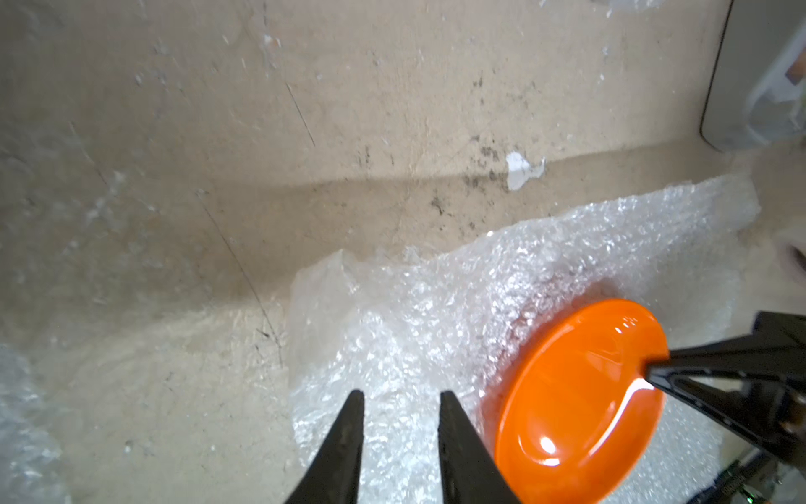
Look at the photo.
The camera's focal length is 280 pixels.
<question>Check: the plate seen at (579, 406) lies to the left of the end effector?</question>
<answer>No.</answer>
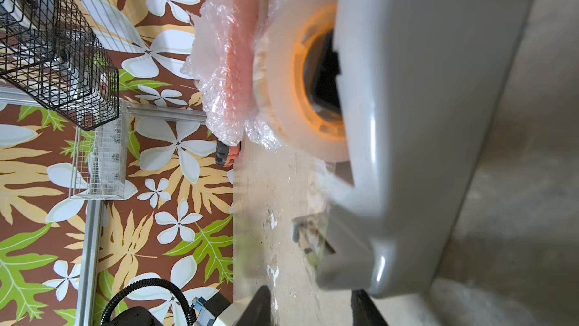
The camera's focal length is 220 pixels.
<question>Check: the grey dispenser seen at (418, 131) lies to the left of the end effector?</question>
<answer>No.</answer>
